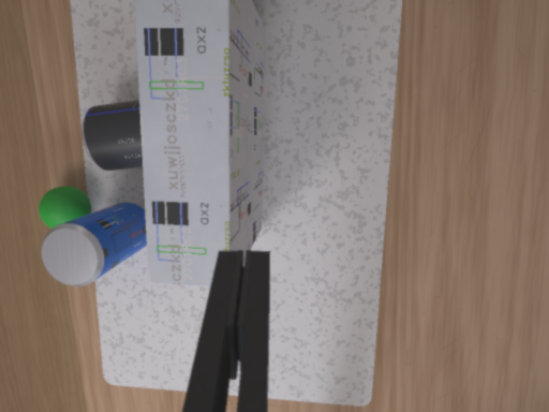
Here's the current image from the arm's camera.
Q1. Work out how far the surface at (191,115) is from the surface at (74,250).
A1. 7.8 inches

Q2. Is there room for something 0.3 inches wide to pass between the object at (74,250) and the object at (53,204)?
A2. Yes

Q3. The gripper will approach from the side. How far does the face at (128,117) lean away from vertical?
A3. 63 deg

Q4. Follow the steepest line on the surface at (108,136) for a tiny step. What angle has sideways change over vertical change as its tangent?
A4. 89 deg

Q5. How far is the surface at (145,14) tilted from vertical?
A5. 90 deg

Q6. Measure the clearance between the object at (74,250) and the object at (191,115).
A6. 3.0 inches

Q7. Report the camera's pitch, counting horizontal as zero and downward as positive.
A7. 77 deg

